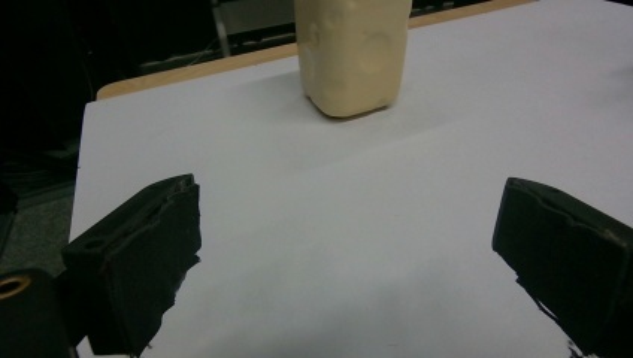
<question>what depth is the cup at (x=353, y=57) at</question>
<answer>Its depth is about 10.4 in.</answer>
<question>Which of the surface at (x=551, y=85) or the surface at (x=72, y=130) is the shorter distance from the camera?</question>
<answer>The surface at (x=551, y=85) is closer.</answer>
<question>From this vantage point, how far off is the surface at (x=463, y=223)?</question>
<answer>8.4 in, roughly.</answer>
